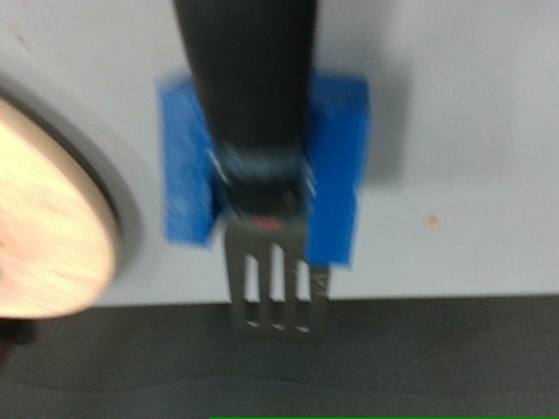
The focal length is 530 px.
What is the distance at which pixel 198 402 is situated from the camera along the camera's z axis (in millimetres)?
372

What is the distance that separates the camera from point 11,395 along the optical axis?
16.32 inches

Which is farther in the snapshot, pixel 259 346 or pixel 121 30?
pixel 259 346

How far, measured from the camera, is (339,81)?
0.150 metres

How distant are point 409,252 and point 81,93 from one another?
12.7 cm

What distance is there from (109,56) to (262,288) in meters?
0.110

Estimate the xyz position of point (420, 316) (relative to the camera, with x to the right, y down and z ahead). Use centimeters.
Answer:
(9.7, 8.1, 39.4)

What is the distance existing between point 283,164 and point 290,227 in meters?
0.078

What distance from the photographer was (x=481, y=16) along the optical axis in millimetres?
143

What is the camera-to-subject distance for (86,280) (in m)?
0.206

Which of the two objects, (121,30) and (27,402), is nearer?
(121,30)

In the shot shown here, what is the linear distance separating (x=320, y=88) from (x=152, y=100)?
0.197 ft

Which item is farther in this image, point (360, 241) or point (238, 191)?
point (360, 241)

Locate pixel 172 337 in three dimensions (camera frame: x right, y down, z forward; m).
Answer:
(-0.089, 0.100, 0.410)

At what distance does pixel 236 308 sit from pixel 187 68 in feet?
0.370

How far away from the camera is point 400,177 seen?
0.179 metres

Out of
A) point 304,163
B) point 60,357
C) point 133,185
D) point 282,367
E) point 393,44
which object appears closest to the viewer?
point 304,163

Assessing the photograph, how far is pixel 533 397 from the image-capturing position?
0.338 meters

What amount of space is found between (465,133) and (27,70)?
0.139 metres

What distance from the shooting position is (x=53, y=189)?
0.178m

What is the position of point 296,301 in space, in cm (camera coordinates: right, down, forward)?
(0.4, 4.0, 22.9)

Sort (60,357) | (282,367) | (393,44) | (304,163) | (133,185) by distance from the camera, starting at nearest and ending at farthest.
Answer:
1. (304,163)
2. (393,44)
3. (133,185)
4. (282,367)
5. (60,357)

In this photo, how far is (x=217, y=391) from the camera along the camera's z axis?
0.374 meters
